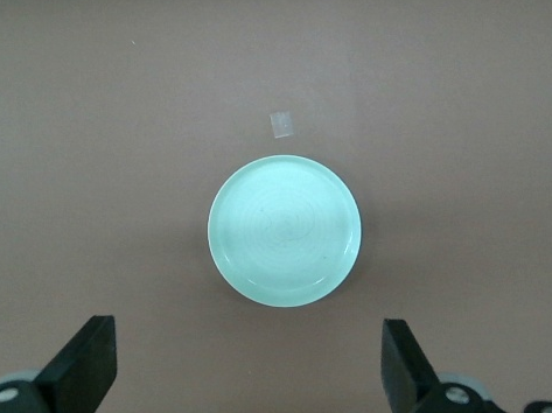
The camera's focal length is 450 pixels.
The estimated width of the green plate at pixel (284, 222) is 18.4 cm.
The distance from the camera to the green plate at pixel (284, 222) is 55.7 cm.
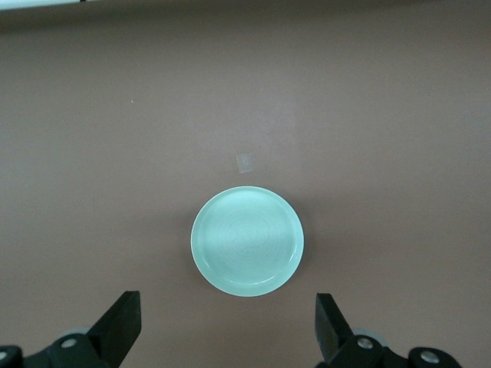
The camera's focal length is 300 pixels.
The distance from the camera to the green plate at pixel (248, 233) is 50.0 cm.
